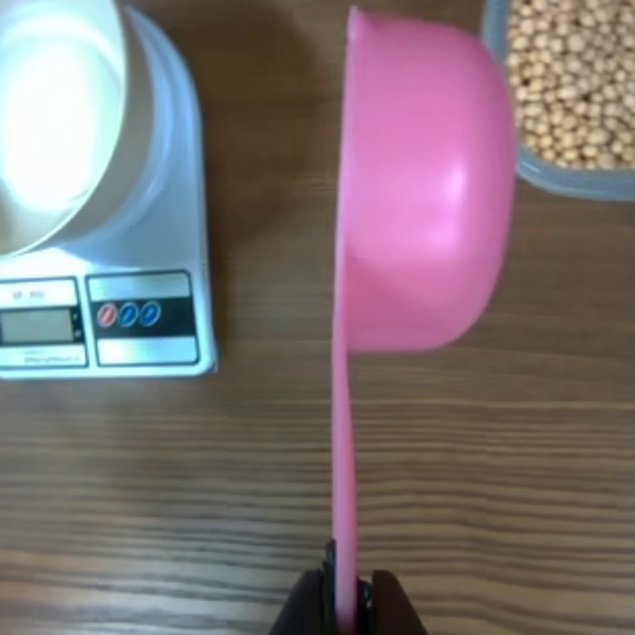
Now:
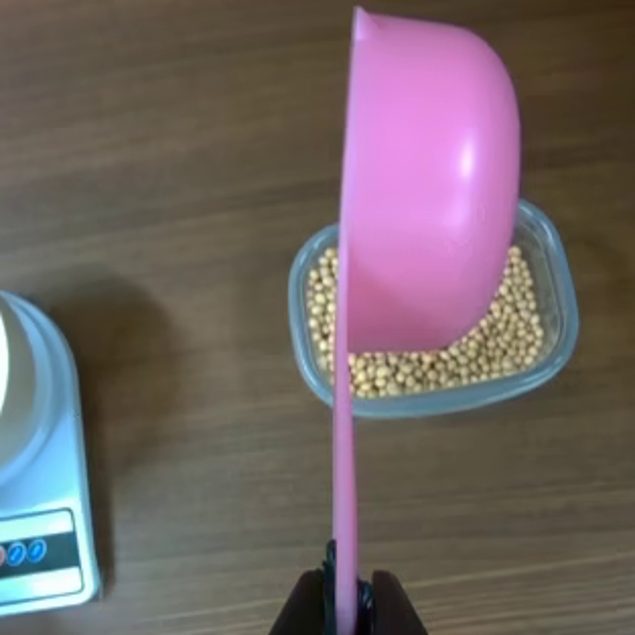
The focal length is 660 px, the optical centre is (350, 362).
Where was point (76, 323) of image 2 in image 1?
[201, 51]
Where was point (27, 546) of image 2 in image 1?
[140, 307]
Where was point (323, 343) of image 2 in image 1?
[523, 92]
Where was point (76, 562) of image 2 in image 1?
[191, 331]
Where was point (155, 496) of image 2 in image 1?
[281, 269]
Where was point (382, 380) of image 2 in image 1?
[593, 148]
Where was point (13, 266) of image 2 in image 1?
out of view
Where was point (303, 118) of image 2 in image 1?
out of view
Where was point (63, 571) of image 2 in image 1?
[178, 338]
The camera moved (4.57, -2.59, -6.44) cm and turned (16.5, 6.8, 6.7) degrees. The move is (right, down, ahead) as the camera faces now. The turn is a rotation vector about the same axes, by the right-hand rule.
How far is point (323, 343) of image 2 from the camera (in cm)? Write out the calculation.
Same point in image 1: (523, 92)
Lens distortion: small
Corrected for the turn = (523, 92) rotated by (-16.5, -6.8, -6.7) degrees = (413, 287)
Parallax in x = 413 − 323 = 90 px
Pixels from centre = 413 − 350 = 63 px
Depth = (focal length × move right − pixels from centre × move ahead) / parallax = (660 × 4.57 − 63 × (-6.44)) / 90 = (3016.2 − (-405.72)) / 90 = 3421.92 / 90 = 38.0 cm
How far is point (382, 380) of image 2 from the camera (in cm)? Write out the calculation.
Same point in image 1: (593, 148)
Lens distortion: small
Corrected for the turn = (593, 148) rotated by (-16.5, -6.8, -6.7) degrees = (484, 329)
Parallax in x = 484 − 382 = 102 px
Pixels from centre = 484 − 350 = 134 px
Depth = (focal length × move right − pixels from centre × move ahead) / parallax = (660 × 4.57 − 134 × (-6.44)) / 102 = (3016.2 − (-862.96)) / 102 = 3879.16 / 102 = 38.0 cm
